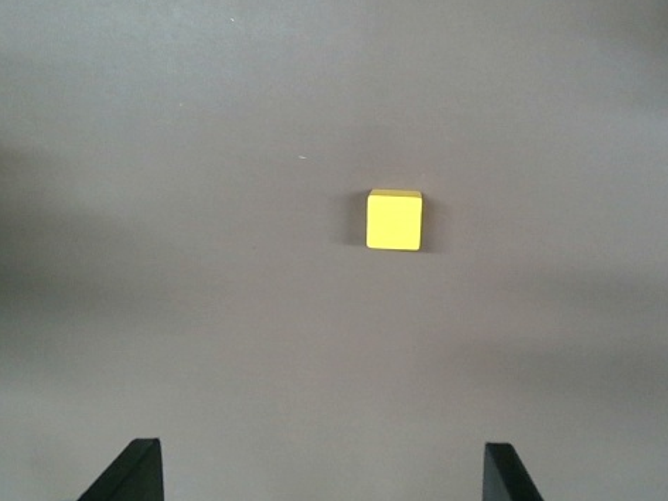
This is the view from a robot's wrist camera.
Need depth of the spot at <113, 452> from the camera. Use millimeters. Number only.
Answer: 670
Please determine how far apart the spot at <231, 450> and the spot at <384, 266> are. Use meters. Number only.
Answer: 0.290
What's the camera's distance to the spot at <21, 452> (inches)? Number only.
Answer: 27.1
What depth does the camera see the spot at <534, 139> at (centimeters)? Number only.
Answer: 51.8
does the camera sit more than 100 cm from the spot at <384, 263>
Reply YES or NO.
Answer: NO
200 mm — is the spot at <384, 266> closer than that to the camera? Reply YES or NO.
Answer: NO
